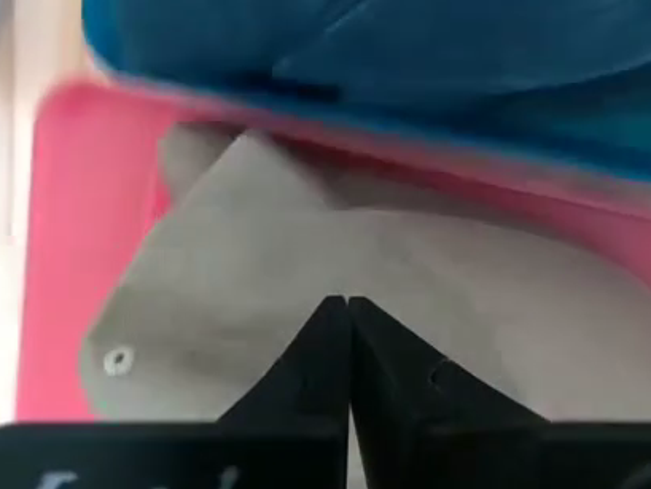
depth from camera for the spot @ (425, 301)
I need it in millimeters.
151
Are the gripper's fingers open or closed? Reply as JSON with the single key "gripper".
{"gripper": "closed"}
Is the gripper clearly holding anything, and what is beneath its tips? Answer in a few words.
Nothing clearly held; pale grey fabric-like item beneath
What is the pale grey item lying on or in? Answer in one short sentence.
It is lying in a pink tray or bin.
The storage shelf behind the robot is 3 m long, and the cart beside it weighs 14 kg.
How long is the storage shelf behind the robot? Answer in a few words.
3 m
